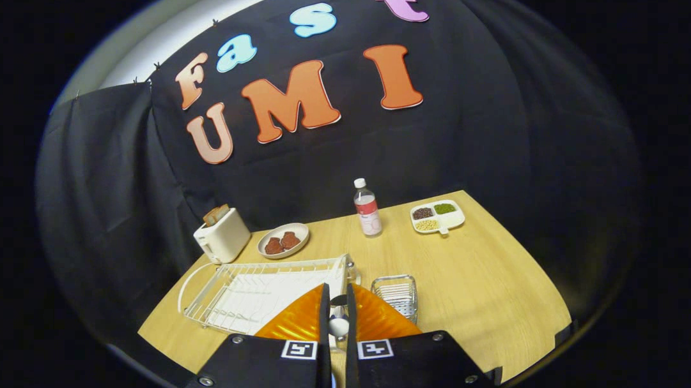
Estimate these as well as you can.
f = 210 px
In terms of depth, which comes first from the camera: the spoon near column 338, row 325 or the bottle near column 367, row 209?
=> the spoon
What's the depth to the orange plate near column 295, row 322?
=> 0.084 m
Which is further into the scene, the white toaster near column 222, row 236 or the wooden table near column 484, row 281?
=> the white toaster
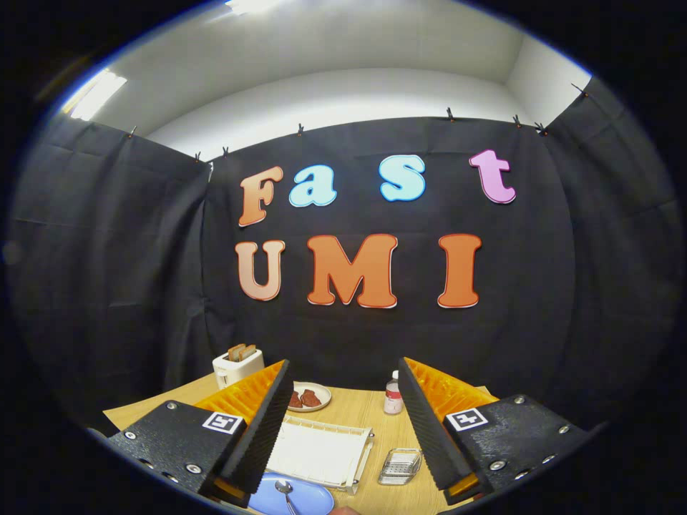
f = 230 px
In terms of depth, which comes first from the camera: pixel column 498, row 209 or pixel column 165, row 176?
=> pixel column 498, row 209
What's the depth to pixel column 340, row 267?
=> 0.868 m
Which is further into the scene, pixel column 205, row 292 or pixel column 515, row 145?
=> pixel column 205, row 292
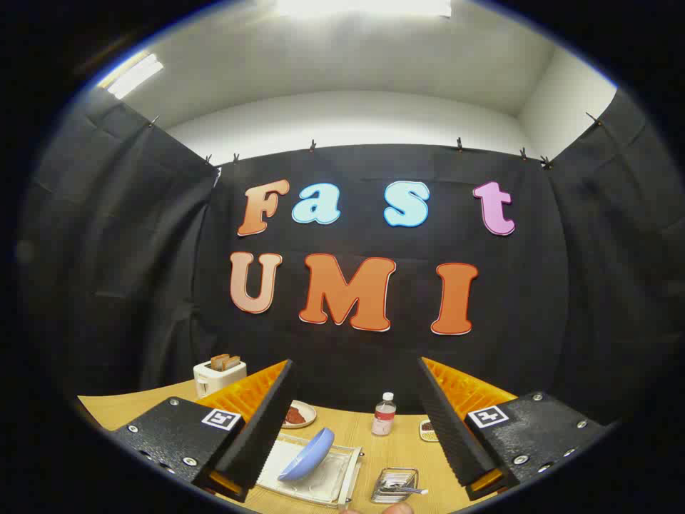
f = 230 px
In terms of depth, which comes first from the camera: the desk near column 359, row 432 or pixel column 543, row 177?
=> the desk near column 359, row 432
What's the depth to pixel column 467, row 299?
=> 0.722 m
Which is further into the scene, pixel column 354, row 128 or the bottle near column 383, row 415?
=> pixel column 354, row 128
